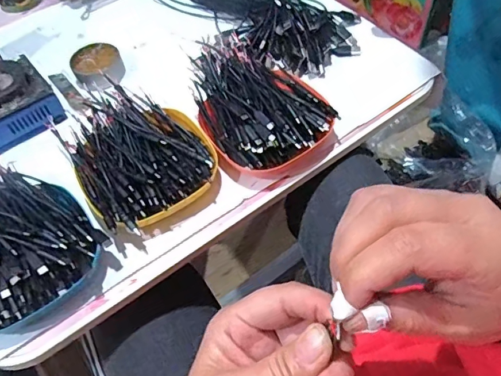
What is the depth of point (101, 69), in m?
0.60
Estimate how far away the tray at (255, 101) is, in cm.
53.3
